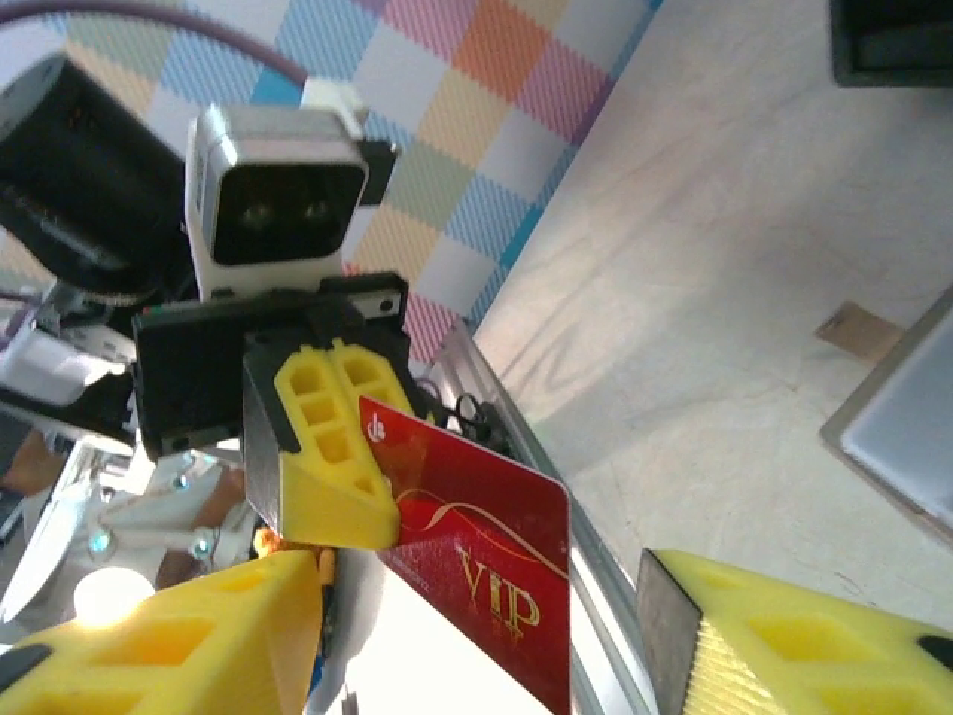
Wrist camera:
**Tell me how much farther the gripper must advance to line up with the red credit card.
Options: 34 mm | 66 mm**
34 mm

**To get my fingers lined up with the red credit card, which way and how far do I move sideways? In mm, please.**
right by 1 mm

